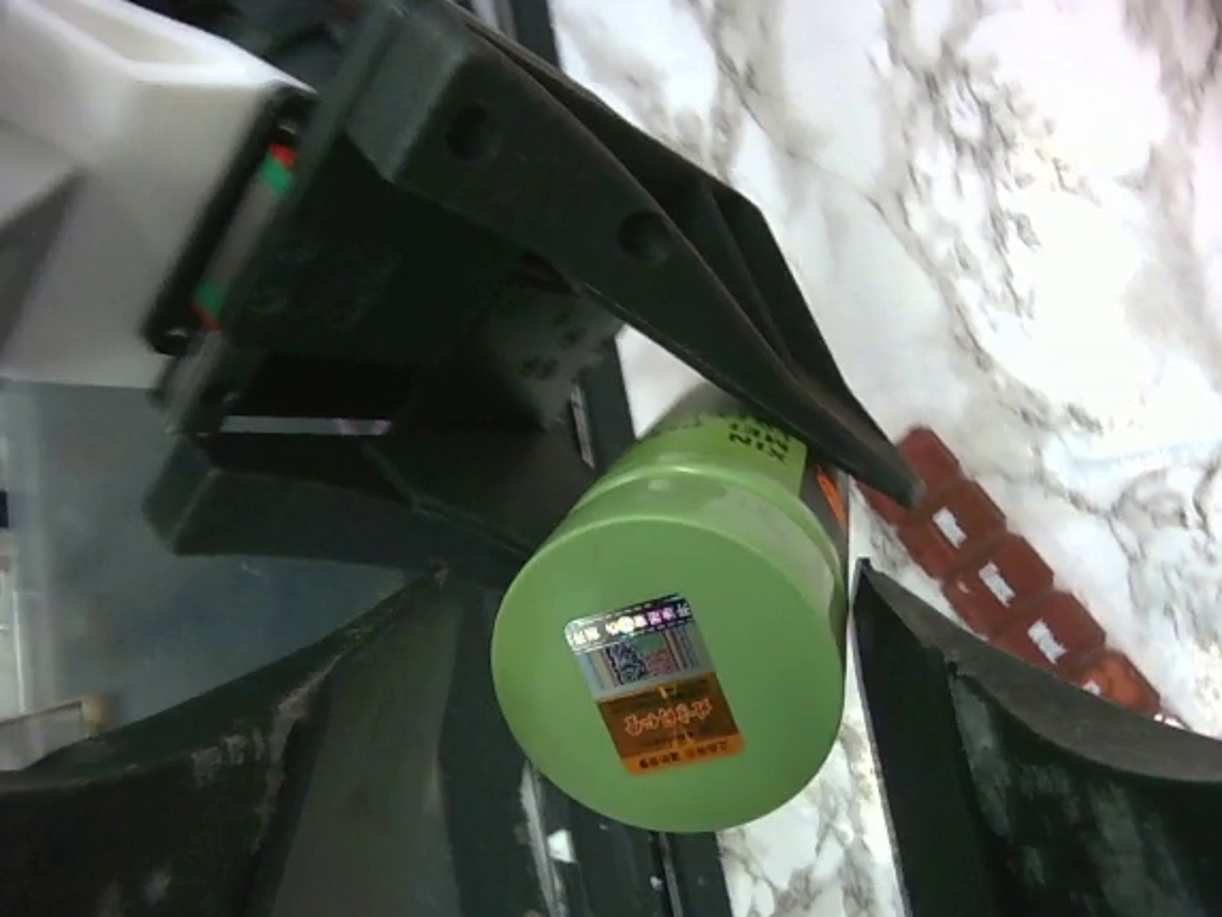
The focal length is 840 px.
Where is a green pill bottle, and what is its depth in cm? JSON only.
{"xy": [670, 645], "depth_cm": 11.2}
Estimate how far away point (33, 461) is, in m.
0.645
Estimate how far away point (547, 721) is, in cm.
11.9
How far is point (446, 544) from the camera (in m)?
0.164
